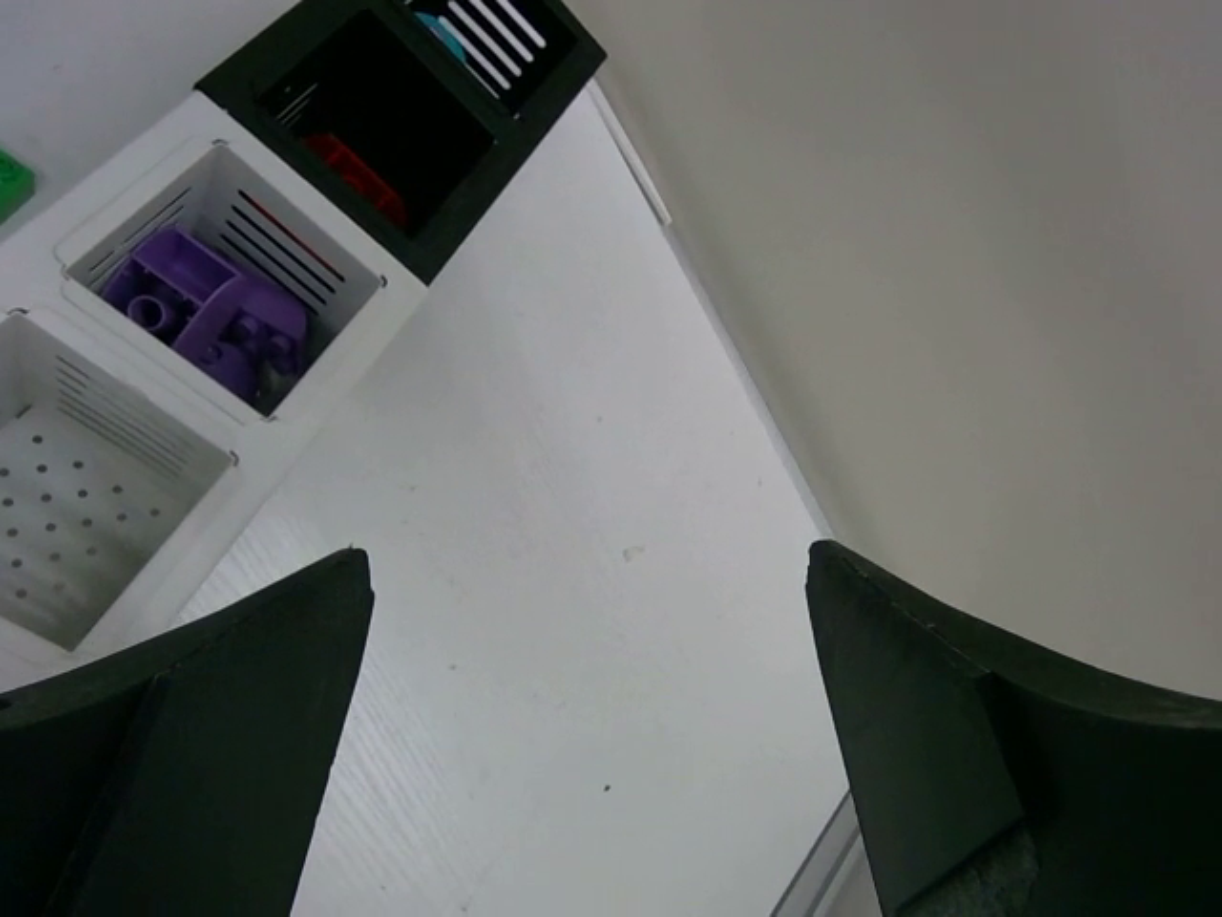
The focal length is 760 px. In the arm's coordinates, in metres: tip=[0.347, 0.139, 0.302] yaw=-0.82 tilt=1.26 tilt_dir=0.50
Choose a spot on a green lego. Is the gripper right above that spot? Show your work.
Green lego: at (14, 176)
Where the gripper would land: (252, 644)
Gap right in the image ≈ -0.125 m
Gap up in the image ≈ 0.191 m
Image right, in the arm's axes = (cos(yaw), sin(yaw)) = (cos(-0.82), sin(-0.82)) = (0.682, -0.731)
Image up, in the arm's axes = (-sin(yaw), cos(yaw)) = (0.731, 0.682)
Move = gap right × image right + gap up × image up = -0.125 × (0.682, -0.731) + 0.191 × (0.731, 0.682) = (0.054, 0.222) m
Goal = tip + move = (0.347, 0.139) + (0.054, 0.222) = (0.401, 0.361) m
Length of the move = √(0.054² + 0.222²) = 0.228 m
Lined up (within 0.02 m)? 0.228 ≥ 0.02, so no
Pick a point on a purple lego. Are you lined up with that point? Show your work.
Purple lego: at (222, 316)
Where the gripper would land: (252, 644)
Gap right in the image ≈ -0.045 m
Gap up in the image ≈ 0.124 m
Image right, in the arm's axes = (cos(yaw), sin(yaw)) = (cos(-0.82), sin(-0.82)) = (0.682, -0.731)
Image up, in the arm's axes = (-sin(yaw), cos(yaw)) = (0.731, 0.682)
Move = gap right × image right + gap up × image up = -0.045 × (0.682, -0.731) + 0.124 × (0.731, 0.682) = (0.060, 0.117) m
Goal = tip + move = (0.347, 0.139) + (0.060, 0.117) = (0.407, 0.256) m
Length of the move = √(0.060² + 0.117²) = 0.131 m
Lined up (within 0.02 m)? 0.131 ≥ 0.02, so no
